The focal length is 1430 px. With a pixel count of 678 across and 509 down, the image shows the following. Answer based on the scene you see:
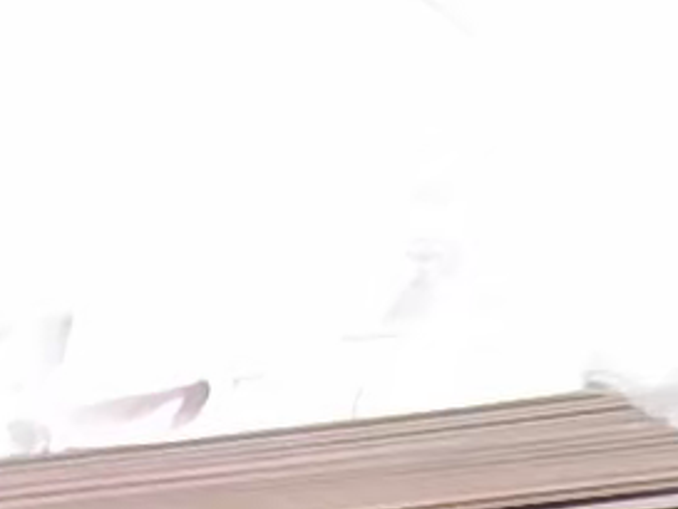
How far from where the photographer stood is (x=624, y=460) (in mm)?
303

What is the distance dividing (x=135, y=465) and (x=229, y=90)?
0.605m

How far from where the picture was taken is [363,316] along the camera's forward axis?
62.5cm

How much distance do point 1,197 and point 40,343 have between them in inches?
5.16

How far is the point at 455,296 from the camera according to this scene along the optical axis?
629 mm

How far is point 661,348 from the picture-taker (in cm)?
59.9

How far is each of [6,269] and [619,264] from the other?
0.941 feet

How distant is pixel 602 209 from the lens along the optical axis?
2.275 feet

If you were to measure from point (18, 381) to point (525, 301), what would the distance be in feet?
0.719

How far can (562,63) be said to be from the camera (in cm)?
91.4

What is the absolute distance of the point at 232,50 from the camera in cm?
94.9

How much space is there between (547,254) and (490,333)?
69 millimetres

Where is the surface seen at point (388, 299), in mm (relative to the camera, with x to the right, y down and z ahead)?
(22, 20, 636)

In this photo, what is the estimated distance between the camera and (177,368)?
60.7 centimetres

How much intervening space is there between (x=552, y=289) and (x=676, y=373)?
0.067 m

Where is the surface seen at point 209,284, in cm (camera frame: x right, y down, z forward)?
(-6.0, 1.4, 66.4)

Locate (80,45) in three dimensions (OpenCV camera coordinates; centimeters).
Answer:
(-17.1, -13.8, 93.9)

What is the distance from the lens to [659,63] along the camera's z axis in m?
0.902
